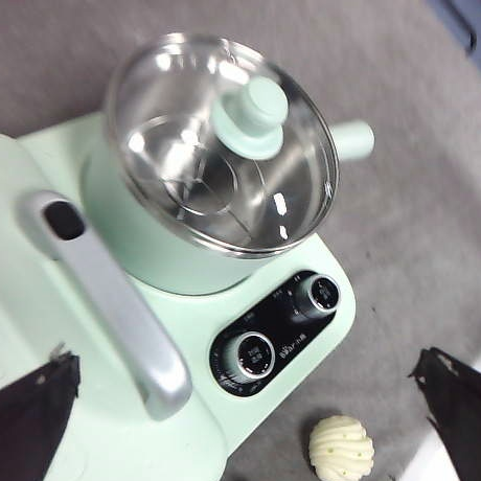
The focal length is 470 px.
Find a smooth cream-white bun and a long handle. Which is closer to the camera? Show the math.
Smooth cream-white bun: at (341, 447), depth ≈ 38.8 cm
Long handle: at (58, 227), depth ≈ 24.7 cm
Compare the depths: 24.7 < 38.8
Closer: long handle
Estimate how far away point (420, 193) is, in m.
0.609
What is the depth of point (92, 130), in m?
0.359
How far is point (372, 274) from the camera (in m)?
0.517
